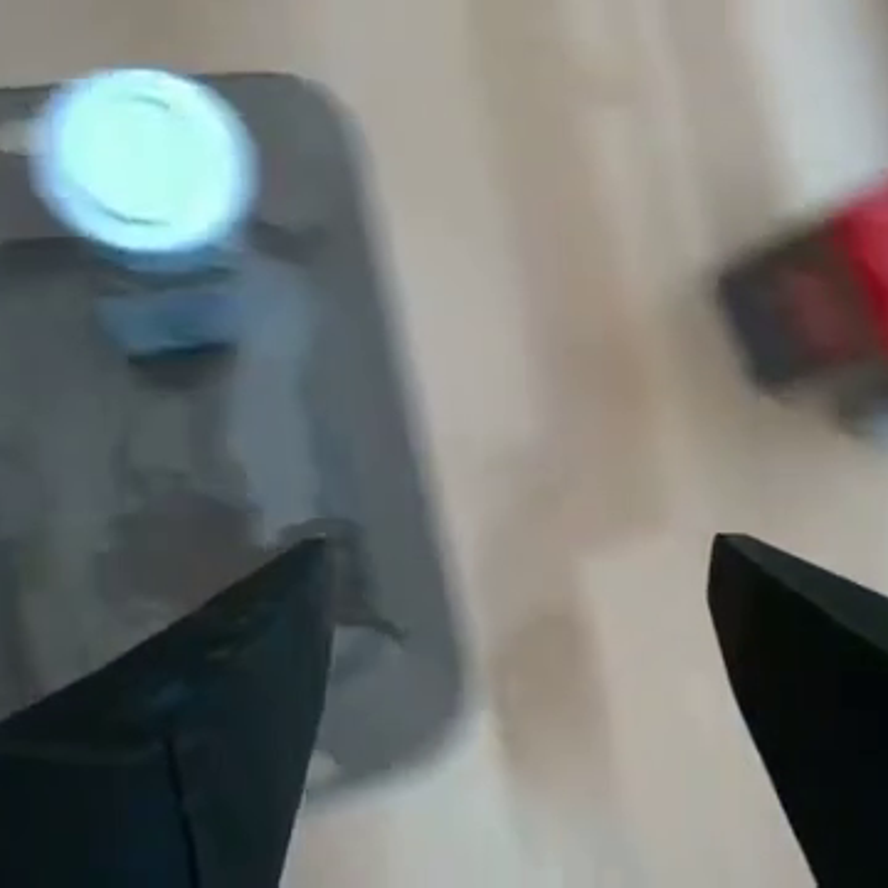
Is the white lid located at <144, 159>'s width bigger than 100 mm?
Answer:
No.
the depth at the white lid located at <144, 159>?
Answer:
0.180 m.
